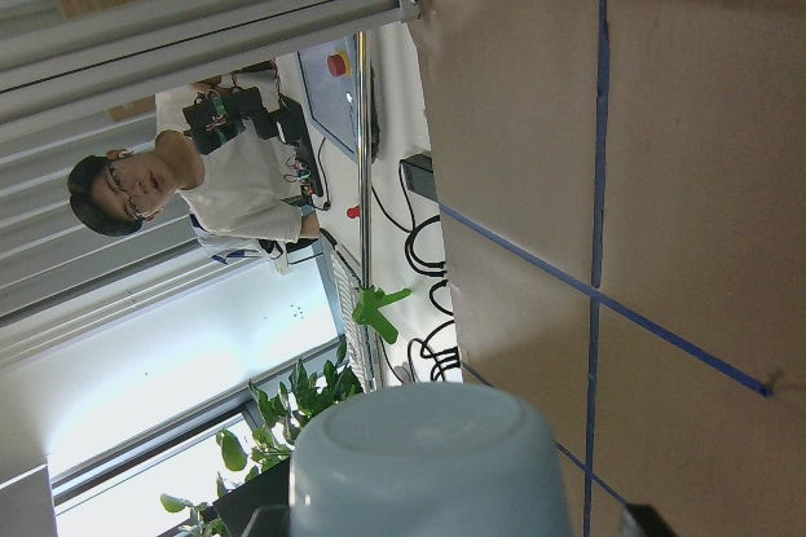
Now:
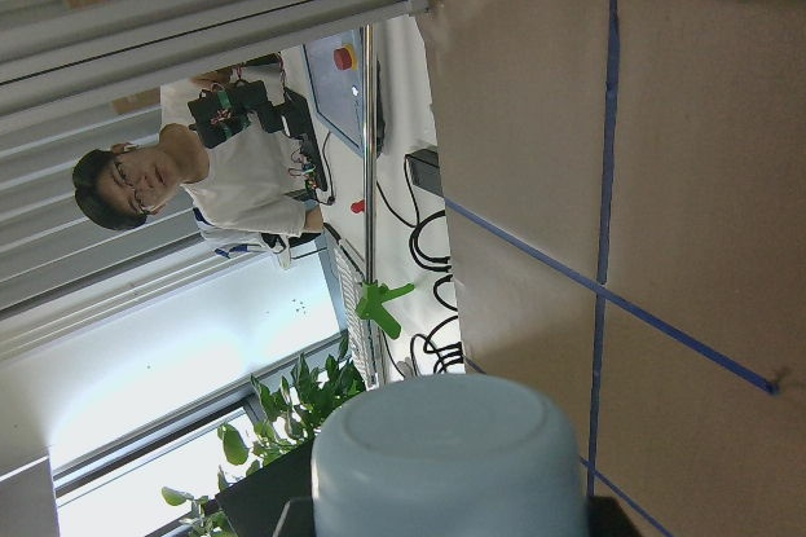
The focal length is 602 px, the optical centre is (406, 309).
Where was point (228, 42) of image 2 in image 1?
[220, 50]
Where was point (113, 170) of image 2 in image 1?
[107, 176]
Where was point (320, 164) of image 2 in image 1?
[315, 170]
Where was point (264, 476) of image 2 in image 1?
[262, 483]
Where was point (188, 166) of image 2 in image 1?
[183, 172]
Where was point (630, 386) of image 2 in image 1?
[626, 389]
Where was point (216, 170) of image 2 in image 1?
[211, 176]
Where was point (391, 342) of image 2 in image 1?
[388, 347]
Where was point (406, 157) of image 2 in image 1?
[401, 162]
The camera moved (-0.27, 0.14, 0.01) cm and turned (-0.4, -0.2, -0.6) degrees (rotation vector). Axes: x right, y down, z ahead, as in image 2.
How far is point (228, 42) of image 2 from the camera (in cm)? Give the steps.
Match in image 1: (220, 50)
Lens distortion: small
Corrected for the turn = (220, 50) rotated by (0.4, 0.2, 0.6) degrees = (224, 43)
Disparity in x = 224 - 228 = -4 px, too small to triangulate
Estimated depth ~ 45.8 cm
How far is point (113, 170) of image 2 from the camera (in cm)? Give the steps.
Match in image 1: (107, 176)
Lens distortion: small
Corrected for the turn = (107, 176) rotated by (0.4, 0.2, 0.6) degrees = (111, 169)
Disparity in x = 111 - 113 = -2 px, too small to triangulate
Estimated depth ~ 131.3 cm
